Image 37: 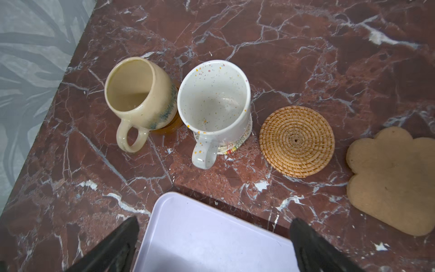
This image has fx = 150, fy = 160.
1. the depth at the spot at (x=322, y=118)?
23.9 centimeters
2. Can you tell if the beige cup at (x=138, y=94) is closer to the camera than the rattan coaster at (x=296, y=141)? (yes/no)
No
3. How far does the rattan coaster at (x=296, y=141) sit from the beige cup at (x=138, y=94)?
28.6 centimeters
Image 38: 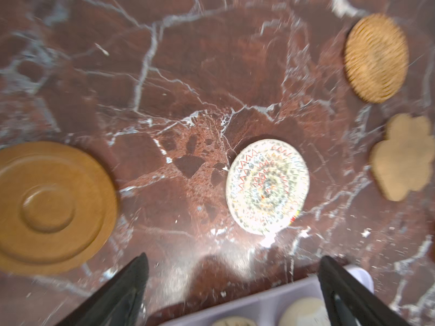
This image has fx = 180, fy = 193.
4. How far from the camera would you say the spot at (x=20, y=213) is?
17.1 centimeters
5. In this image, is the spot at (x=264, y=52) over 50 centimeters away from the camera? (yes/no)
No
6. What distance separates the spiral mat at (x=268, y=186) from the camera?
21.2 centimeters
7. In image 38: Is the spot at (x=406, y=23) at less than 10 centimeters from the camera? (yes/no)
No
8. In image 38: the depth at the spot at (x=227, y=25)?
19.8 centimeters
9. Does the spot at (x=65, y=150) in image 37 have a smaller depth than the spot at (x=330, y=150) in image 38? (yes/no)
No
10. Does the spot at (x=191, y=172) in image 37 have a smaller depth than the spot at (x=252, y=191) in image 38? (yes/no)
No
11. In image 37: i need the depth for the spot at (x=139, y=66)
24.3 centimeters
